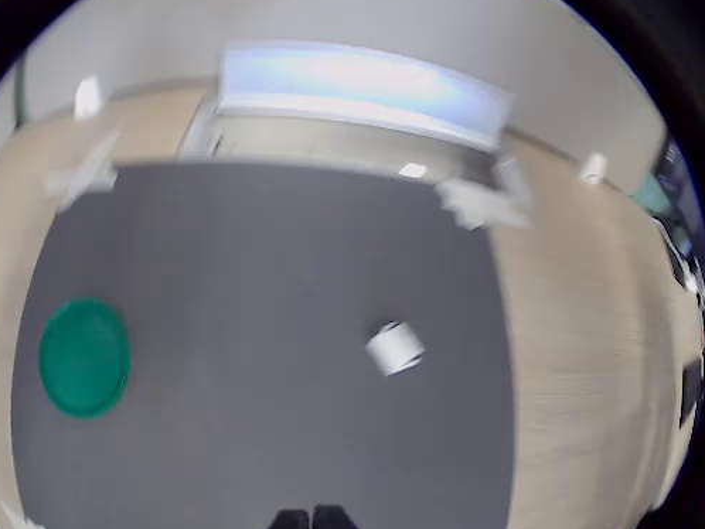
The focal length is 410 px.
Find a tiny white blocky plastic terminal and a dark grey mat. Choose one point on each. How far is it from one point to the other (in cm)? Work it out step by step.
Tiny white blocky plastic terminal: at (397, 348), depth ~ 24.7 cm
Dark grey mat: at (248, 382), depth ~ 23.6 cm
Offset across the image ~ 9.2 cm
Depth offset = 24.7 - 23.6 = 1.1 cm
Straight-line distance = sqrt(offset across the image**2 + depth offset**2) = sqrt(9.2**2 + 1.1**2) = 9.3 cm
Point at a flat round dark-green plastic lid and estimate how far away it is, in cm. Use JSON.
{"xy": [84, 357], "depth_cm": 22.1}
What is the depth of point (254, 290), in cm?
26.1
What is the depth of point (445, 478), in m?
0.225
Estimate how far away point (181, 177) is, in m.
0.295
